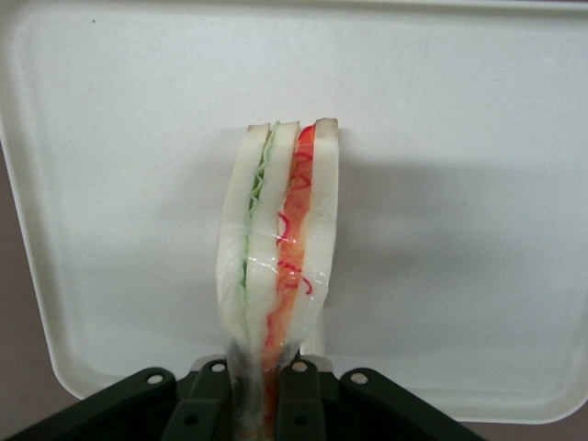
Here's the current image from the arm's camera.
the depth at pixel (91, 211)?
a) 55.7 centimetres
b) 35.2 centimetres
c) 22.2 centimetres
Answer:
c
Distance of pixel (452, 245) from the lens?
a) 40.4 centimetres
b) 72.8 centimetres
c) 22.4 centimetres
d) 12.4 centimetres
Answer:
c
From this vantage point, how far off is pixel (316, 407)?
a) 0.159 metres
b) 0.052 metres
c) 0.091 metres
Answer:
c
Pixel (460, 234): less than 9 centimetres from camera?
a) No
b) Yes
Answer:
a
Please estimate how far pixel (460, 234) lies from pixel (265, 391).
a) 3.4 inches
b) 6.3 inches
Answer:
b
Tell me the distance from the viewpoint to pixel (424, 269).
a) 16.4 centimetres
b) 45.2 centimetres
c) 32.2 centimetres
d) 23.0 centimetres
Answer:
d
